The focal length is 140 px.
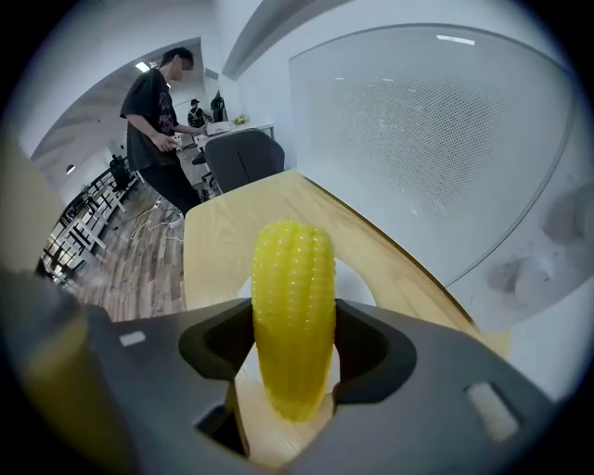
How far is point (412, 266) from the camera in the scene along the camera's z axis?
15.5 cm

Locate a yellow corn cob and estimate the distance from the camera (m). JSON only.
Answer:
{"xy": [293, 315], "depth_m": 0.066}

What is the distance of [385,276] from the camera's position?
153 millimetres

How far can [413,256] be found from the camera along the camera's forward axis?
148mm

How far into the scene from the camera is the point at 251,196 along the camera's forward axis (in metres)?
0.299

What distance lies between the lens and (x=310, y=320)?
0.067 m

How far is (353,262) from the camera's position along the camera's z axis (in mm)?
173

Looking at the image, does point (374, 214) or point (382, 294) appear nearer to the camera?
point (382, 294)

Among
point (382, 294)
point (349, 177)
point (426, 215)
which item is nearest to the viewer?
point (426, 215)

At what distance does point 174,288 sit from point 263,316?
4.400ft

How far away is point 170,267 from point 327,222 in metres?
1.478

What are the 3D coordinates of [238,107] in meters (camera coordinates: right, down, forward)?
(-0.772, -1.654, 1.396)

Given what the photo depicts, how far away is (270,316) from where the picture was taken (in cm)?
6.9

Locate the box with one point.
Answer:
(436, 139)

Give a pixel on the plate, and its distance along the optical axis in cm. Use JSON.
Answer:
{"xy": [359, 284], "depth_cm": 14.3}

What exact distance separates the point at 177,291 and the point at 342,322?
1.320 m

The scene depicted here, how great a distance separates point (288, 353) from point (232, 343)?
0.104ft

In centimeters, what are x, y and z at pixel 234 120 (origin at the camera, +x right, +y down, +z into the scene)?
(-72.5, -130.9, 129.1)

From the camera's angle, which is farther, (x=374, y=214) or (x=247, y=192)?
(x=247, y=192)

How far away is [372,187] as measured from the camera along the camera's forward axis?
0.169 meters
